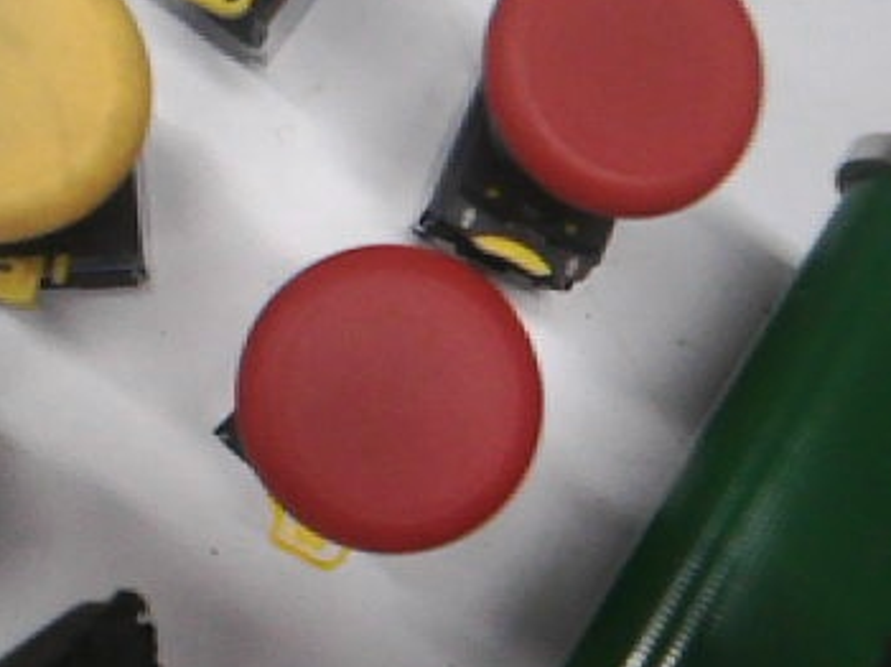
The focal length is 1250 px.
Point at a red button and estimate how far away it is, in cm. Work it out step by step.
Location: (390, 378)
Opposite edges: (282, 290), (498, 506)
Apparent size = √((498 − 282)² + (506 − 290)²) = 305 px
Real size ≈ 3.7 cm
Depth = focal length × real size / apparent size = 1250 × 3.7 / 305 = 15.2 cm
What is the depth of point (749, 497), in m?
0.170
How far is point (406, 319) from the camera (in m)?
0.153
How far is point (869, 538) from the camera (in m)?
0.171
